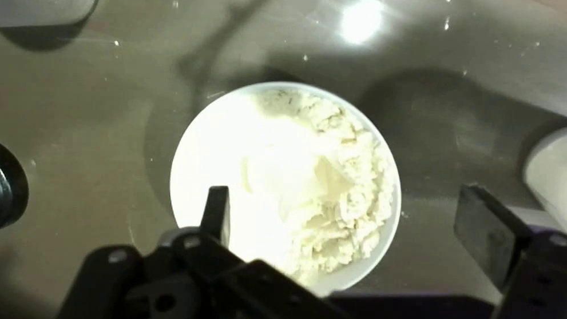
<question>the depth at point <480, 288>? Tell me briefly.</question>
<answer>Roughly 0.365 metres.</answer>
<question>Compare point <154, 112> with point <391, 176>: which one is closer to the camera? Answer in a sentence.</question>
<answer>I'd say point <391, 176>.</answer>
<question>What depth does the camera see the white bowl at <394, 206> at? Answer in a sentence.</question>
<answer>It's roughly 0.283 metres from the lens.</answer>
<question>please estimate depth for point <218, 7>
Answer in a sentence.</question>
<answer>It's 0.337 metres away.</answer>
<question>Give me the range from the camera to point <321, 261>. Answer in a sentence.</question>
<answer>The depth is 0.300 metres.</answer>
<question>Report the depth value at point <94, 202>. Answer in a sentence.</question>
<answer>Its depth is about 0.399 metres.</answer>
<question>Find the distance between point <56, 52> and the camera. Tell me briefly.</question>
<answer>Roughly 0.367 metres.</answer>
